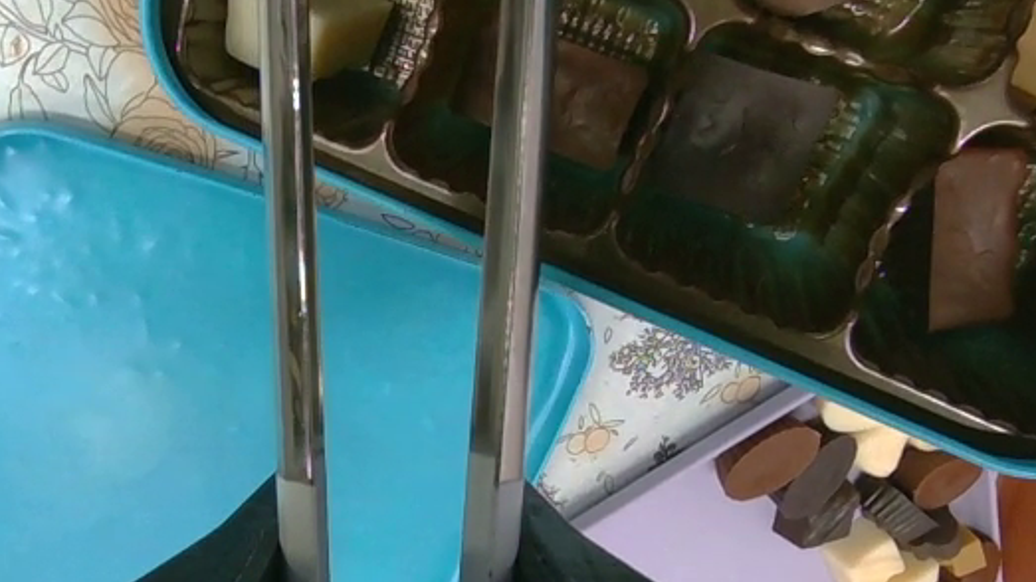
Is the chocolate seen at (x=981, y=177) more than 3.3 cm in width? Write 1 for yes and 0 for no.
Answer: 0
